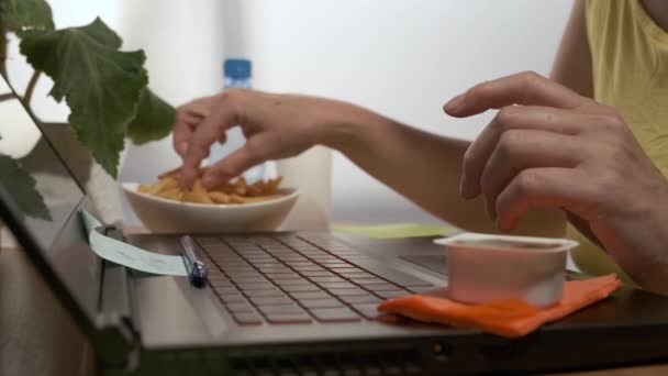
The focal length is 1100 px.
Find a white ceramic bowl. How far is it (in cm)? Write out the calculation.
Position in the image: (207, 213)
Edge pixels: (132, 209), (286, 216)
Apparent span = √((286 - 132)² + (216 - 209)²) = 154 px
True span ≈ 15.1 cm
Depth = focal length × true span / apparent span = 1100 × 15.1 / 154 = 107.9 cm
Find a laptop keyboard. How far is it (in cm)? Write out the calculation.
Position in the image: (299, 278)
Edge pixels: (209, 269), (433, 287)
Apparent span = √((433 - 209)² + (287 - 269)²) = 225 px
True span ≈ 15.8 cm
Depth = focal length × true span / apparent span = 1100 × 15.8 / 225 = 77.2 cm
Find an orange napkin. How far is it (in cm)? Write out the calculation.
Position in the image: (503, 309)
Edge pixels: (378, 309), (620, 285)
Apparent span = √((620 - 378)² + (309 - 285)²) = 243 px
True span ≈ 14.4 cm
Depth = focal length × true span / apparent span = 1100 × 14.4 / 243 = 65.2 cm
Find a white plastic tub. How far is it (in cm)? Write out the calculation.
Position in the image: (505, 267)
Edge pixels: (447, 266), (565, 269)
Apparent span = √((565 - 447)² + (269 - 266)²) = 118 px
True span ≈ 7.1 cm
Depth = focal length × true span / apparent span = 1100 × 7.1 / 118 = 66.2 cm
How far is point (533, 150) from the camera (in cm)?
74.5
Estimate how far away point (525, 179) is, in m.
0.733
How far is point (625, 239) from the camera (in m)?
0.780
